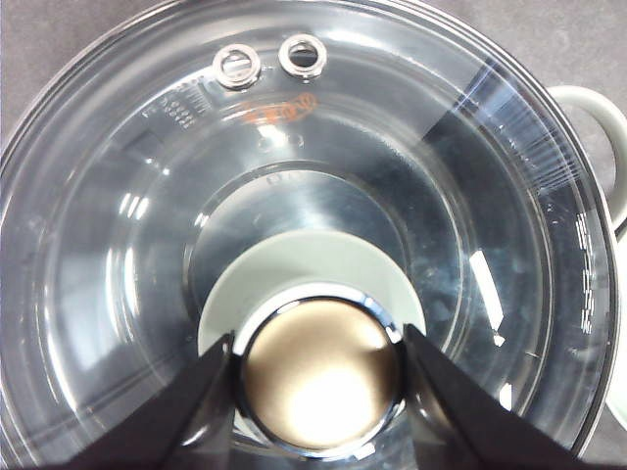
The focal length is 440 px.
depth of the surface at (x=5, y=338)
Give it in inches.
6.5 inches
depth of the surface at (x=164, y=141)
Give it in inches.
7.8 inches
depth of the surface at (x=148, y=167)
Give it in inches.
8.1 inches
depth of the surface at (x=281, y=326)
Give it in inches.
4.5 inches
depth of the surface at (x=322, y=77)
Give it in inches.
7.3 inches
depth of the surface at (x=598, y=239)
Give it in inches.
7.0 inches
